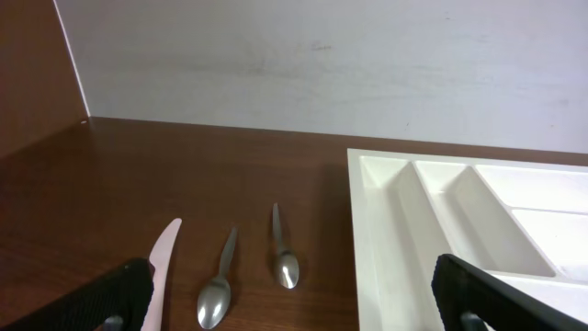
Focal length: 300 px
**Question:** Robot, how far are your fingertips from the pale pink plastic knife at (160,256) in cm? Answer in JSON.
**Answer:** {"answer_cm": 27.8}

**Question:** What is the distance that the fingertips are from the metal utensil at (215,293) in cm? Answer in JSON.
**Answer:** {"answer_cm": 20.3}

